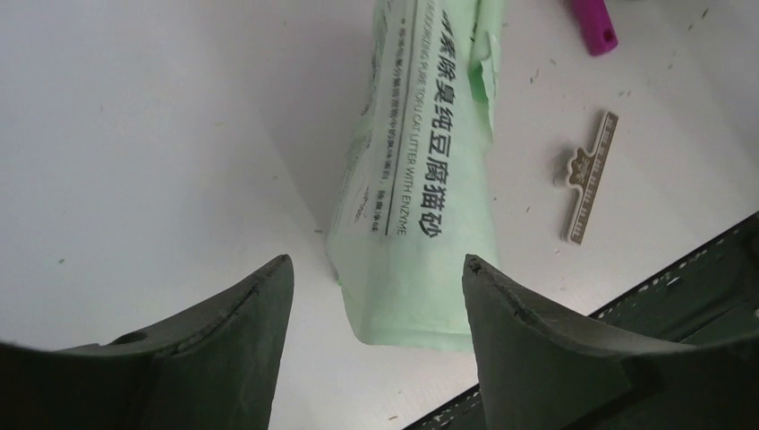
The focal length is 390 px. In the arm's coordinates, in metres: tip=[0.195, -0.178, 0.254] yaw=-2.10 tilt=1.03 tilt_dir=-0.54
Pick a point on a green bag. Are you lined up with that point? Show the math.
Green bag: pixel (412, 221)
Spot straight below the gripper: (378, 265)
Offset right in the image ≈ 0.017 m
Offset up in the image ≈ 0.022 m
Image right, in the arm's axes = (cos(yaw), sin(yaw)) = (cos(-2.10), sin(-2.10)) = (-0.505, -0.863)
Image up, in the arm's axes = (-sin(yaw), cos(yaw)) = (0.863, -0.505)
Move = offset right * image right + offset up * image up = 0.017 * (-0.505, -0.863) + 0.022 * (0.863, -0.505) = (0.010, -0.026) m
Target = tip + move = (0.195, -0.178) + (0.010, -0.026) = (0.205, -0.204) m
Distance to move = sqrt(0.010^2 + (-0.026)^2) = 0.028 m
Lined up (within 0.02 m)? 0.028 >= 0.02, so no
